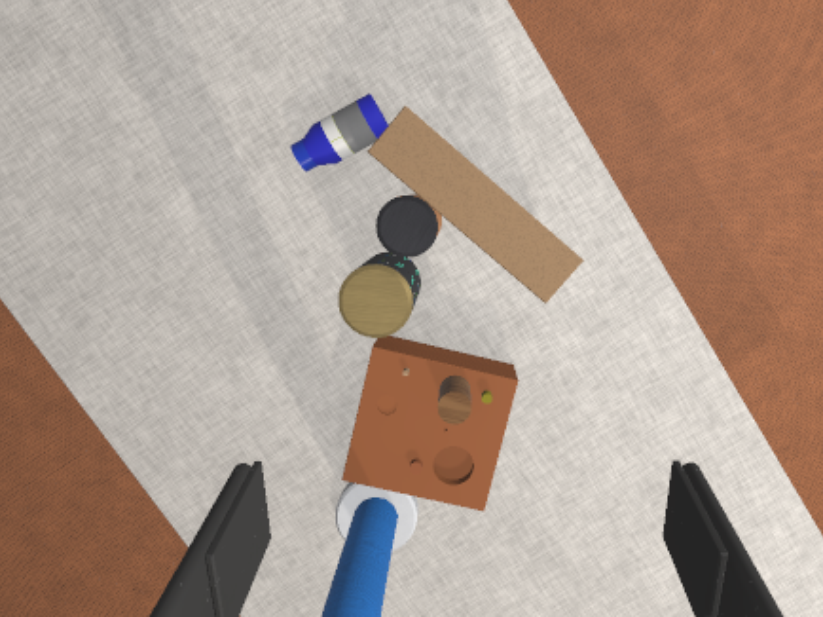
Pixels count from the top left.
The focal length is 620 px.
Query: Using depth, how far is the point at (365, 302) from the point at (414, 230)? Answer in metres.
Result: 0.079
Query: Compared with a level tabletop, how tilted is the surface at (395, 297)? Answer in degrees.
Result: 1
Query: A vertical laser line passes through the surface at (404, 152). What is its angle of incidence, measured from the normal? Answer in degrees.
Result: 0
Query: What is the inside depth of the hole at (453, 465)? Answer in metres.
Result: 0.012
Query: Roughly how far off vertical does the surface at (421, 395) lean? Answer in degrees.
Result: 90
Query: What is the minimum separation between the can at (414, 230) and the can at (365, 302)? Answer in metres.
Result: 0.013
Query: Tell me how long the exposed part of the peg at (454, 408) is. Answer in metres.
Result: 0.051
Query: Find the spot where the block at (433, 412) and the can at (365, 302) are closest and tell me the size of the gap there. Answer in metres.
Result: 0.024
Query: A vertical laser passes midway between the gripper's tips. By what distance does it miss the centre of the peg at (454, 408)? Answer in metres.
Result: 0.141
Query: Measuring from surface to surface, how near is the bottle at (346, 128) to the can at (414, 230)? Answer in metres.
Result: 0.061
